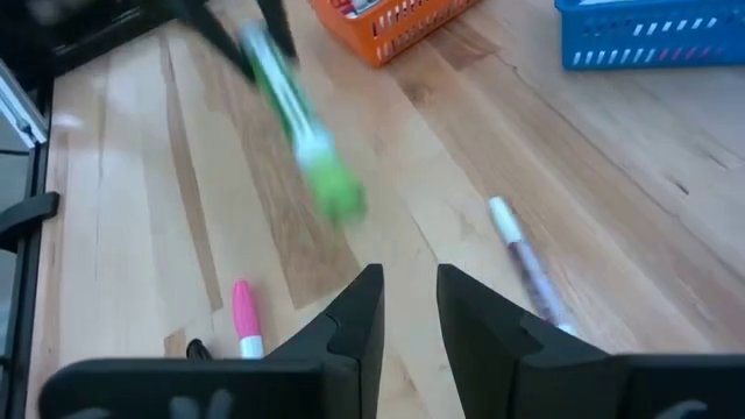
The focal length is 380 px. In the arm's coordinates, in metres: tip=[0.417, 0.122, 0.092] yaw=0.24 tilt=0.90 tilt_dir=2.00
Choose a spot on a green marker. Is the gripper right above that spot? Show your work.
Green marker: pixel (334, 185)
Where the gripper would land: (438, 344)
Offset right in the picture: about -0.026 m
Offset up in the picture: about 0.039 m
Picture right, in the arm's axes = (cos(yaw), sin(yaw)) = (cos(0.24), sin(0.24)) = (0.971, 0.238)
Picture up, in the arm's axes = (-sin(yaw), cos(yaw)) = (-0.238, 0.971)
Move = offset right * picture right + offset up * picture up = -0.026 * (0.971, 0.238) + 0.039 * (-0.238, 0.971) = (-0.035, 0.032) m
Target = tip + move = (0.417, 0.122) + (-0.035, 0.032) = (0.382, 0.154) m
Length of the move = sqrt((-0.035)^2 + 0.032^2) = 0.047 m
Lined up (within 0.02 m)? 0.047 >= 0.02, so no
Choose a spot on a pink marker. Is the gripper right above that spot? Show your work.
Pink marker: pixel (245, 307)
Where the gripper would land: (438, 344)
Offset right in the picture: about -0.112 m
Offset up in the picture: about 0.024 m
Picture right, in the arm's axes = (cos(yaw), sin(yaw)) = (cos(0.24), sin(0.24)) = (0.971, 0.238)
Picture up, in the arm's axes = (-sin(yaw), cos(yaw)) = (-0.238, 0.971)
Move = offset right * picture right + offset up * picture up = -0.112 * (0.971, 0.238) + 0.024 * (-0.238, 0.971) = (-0.114, -0.003) m
Target = tip + move = (0.417, 0.122) + (-0.114, -0.003) = (0.303, 0.119) m
Length of the move = sqrt((-0.114)^2 + (-0.003)^2) = 0.114 m
Lined up (within 0.02 m)? 0.114 >= 0.02, so no
